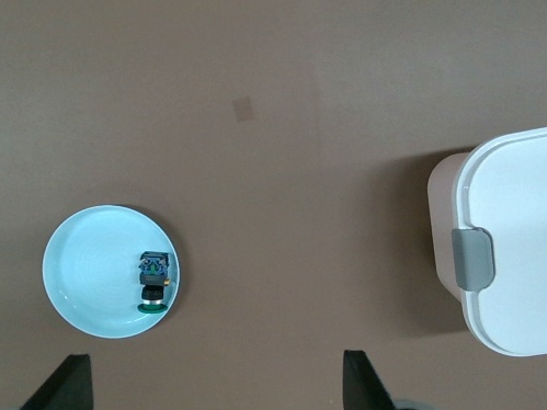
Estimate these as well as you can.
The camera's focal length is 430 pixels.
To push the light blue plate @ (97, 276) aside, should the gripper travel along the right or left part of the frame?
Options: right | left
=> left
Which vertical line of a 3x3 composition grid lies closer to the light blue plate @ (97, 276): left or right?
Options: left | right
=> left
